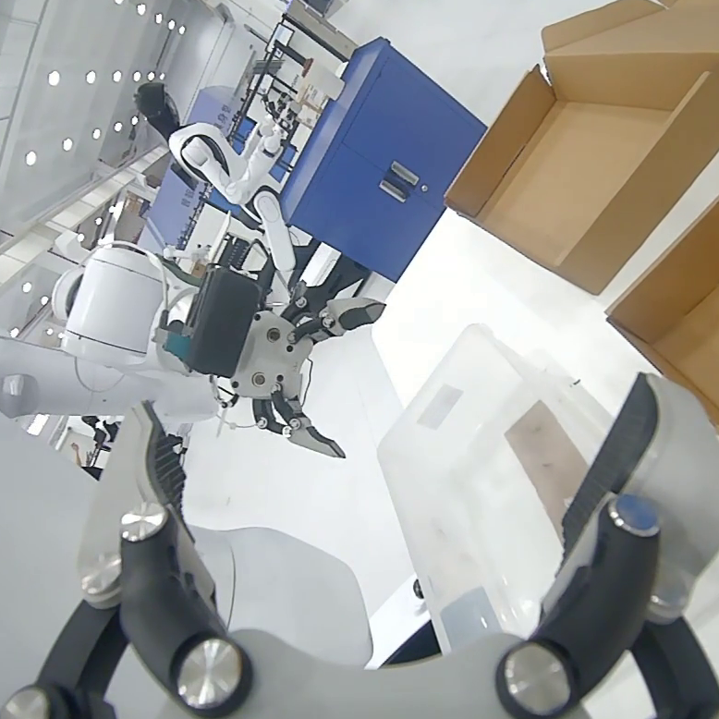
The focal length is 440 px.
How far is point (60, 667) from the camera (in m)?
0.070
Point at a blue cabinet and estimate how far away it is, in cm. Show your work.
Pixel: (371, 159)
Edges: (336, 249), (428, 77)
Apparent span = sqrt((428 - 336)^2 + (249 - 77)^2) = 195 px
Physical span: about 56.1 cm
Distance from the camera = focal length * physical span / apparent span = 440 * 56.1 / 195 = 126.6 cm
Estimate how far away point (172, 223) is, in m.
3.452
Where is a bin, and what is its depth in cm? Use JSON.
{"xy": [474, 453], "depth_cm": 52.4}
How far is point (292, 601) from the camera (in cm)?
46.3
